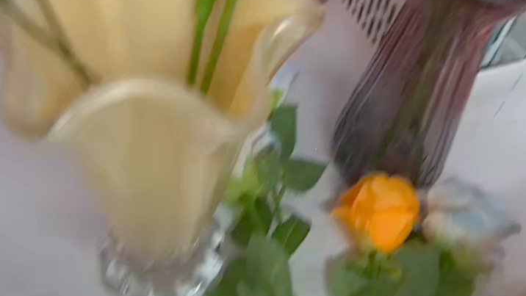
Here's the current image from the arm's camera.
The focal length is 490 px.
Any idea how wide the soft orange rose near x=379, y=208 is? 2.2 in
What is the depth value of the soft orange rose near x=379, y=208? 15.0 in
